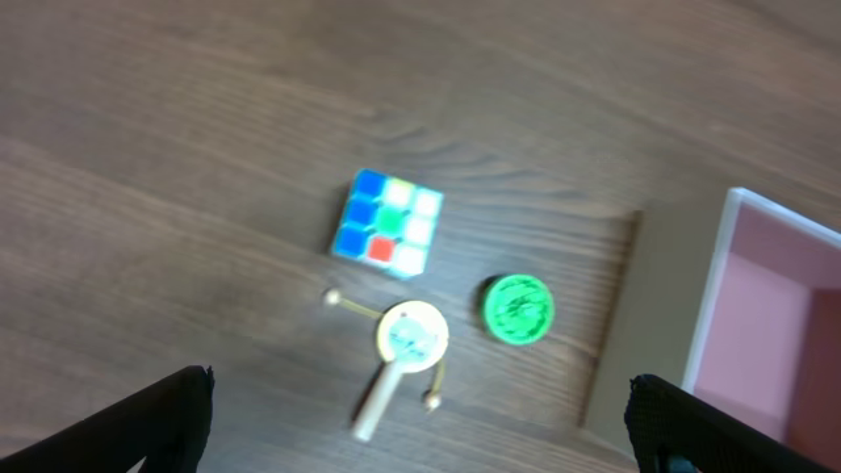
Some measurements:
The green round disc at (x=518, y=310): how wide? 0.055 metres.
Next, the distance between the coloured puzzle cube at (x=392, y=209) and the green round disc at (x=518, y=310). 0.123 metres.
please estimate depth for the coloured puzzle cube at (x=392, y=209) 0.271 metres.
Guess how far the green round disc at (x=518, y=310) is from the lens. 0.316 metres.
